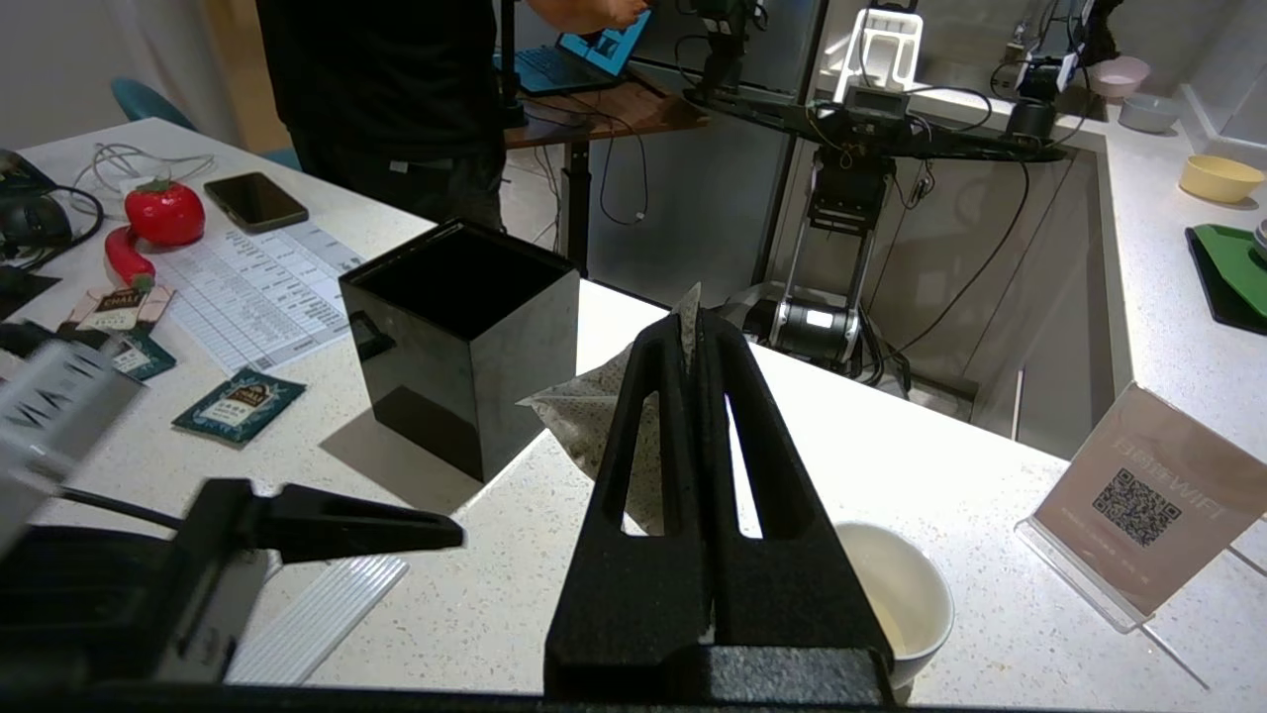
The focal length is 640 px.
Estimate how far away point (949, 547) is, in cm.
50.7
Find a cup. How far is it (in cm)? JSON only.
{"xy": [897, 592], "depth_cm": 39.7}
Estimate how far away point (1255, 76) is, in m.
1.168
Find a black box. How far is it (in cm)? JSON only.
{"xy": [461, 341], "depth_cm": 43.2}
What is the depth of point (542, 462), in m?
0.558
